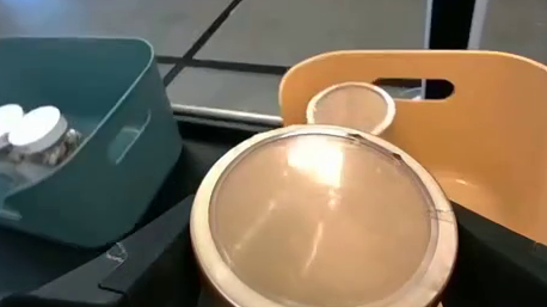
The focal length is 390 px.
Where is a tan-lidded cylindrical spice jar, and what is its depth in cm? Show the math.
Position in the image: (325, 234)
Opposite edges: (201, 184), (437, 298)
Size in the image = √((437 - 201)² + (298 - 184)²) = 262 px
Real size ≈ 5.5 cm
Depth = focal length · real size / size in the image = 390 · 5.5 / 262 = 8.2 cm
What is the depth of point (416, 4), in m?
2.22
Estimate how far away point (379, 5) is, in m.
2.30
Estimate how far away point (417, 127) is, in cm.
32.9
